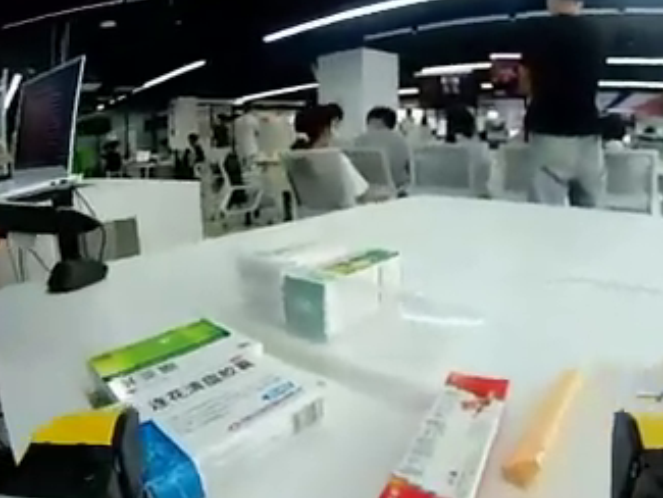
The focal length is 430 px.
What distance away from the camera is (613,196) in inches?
87.93

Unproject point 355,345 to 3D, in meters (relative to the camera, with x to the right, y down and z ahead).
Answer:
(0.021, 0.086, 0.375)

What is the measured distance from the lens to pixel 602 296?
42.2 cm

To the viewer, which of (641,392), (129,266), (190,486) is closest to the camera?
(190,486)

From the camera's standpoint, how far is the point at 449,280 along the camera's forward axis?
20.61 inches

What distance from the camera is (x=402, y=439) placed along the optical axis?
24.5 cm

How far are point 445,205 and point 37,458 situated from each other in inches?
43.78

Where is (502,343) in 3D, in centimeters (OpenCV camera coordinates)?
(14.9, 8.5, 35.3)

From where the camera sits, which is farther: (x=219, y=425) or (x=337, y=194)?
(x=337, y=194)

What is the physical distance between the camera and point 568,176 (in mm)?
1767

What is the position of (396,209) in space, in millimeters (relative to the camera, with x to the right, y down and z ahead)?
(165, -100, 1083)

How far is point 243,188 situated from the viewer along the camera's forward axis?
3.826 metres

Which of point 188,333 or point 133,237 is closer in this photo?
point 188,333

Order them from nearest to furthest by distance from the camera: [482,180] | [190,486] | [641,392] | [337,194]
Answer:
[190,486], [641,392], [337,194], [482,180]

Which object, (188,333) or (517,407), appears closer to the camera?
(517,407)

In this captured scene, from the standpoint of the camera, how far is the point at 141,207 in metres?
2.017

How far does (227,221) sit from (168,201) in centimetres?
181.1

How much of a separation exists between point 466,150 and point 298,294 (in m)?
2.590

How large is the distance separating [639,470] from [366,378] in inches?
10.31

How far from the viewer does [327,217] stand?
99.3 centimetres

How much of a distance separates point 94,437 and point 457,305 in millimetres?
413

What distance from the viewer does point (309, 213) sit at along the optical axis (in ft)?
6.606

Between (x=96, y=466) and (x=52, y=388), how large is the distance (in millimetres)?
293
